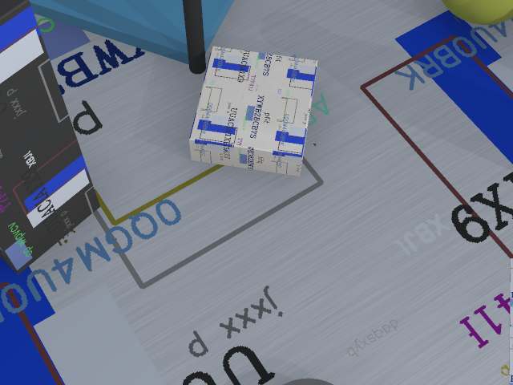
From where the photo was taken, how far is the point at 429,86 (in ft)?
1.94

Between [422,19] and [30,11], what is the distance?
0.35 meters

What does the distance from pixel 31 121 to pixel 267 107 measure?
0.590ft

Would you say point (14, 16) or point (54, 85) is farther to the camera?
point (54, 85)

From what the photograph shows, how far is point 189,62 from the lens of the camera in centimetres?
58.5

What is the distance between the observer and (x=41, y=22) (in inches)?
24.26

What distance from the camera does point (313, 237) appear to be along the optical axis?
52.9 centimetres

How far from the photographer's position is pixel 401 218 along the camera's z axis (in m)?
0.54

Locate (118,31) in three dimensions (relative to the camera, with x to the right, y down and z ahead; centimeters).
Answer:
(-10.4, -12.1, 59.7)

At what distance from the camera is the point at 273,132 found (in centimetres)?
53.5

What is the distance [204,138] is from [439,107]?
17.8cm

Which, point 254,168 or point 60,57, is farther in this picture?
point 60,57

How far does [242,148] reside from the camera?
53.1 cm

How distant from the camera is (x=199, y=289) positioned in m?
0.51

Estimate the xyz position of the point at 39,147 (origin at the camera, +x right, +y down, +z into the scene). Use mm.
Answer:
(-121, -25, 440)

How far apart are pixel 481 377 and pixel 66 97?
0.35m

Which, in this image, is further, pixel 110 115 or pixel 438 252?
pixel 110 115
